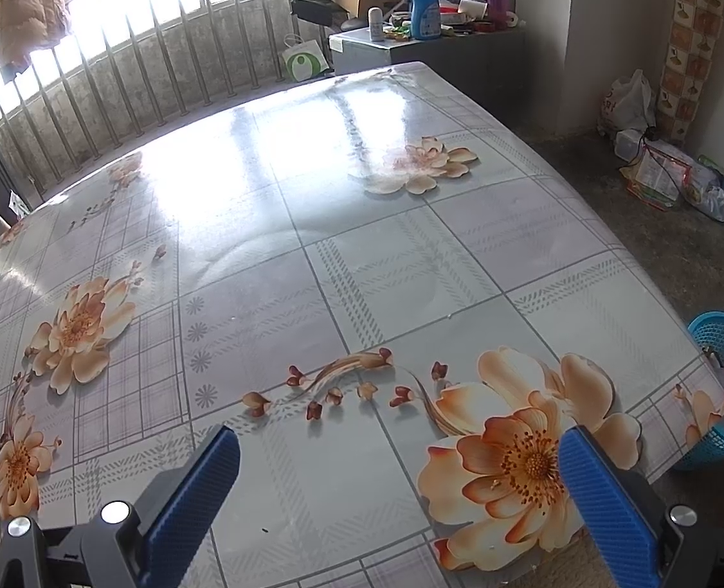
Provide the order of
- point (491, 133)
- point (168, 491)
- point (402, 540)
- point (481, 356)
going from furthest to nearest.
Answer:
point (491, 133)
point (481, 356)
point (402, 540)
point (168, 491)

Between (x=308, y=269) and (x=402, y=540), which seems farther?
(x=308, y=269)

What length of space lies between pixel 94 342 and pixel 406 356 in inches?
9.07

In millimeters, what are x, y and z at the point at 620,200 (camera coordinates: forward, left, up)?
(994, -775, 303)

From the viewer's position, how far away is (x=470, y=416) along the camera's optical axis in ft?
0.586

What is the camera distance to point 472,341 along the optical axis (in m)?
0.208

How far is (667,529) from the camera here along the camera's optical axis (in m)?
0.052

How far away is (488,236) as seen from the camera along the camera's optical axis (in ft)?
0.860

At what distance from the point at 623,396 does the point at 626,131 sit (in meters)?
1.407

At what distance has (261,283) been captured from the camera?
0.850 feet

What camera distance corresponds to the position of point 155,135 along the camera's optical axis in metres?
1.823

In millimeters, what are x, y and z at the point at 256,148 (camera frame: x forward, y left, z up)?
(399, 116, 159)

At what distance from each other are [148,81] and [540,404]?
7.833 ft

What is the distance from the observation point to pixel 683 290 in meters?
0.750

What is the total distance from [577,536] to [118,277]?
0.364 meters

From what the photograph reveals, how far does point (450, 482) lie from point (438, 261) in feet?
0.459

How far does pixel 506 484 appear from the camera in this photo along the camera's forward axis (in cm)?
15.4

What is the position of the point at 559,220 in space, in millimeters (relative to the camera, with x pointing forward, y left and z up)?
(266, -145, 57)

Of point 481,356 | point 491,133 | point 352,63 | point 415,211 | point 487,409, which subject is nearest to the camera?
point 487,409

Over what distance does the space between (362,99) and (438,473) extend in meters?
0.432

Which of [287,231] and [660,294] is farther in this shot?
[287,231]

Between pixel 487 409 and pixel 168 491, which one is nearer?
pixel 168 491

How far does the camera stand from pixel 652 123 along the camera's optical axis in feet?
3.644
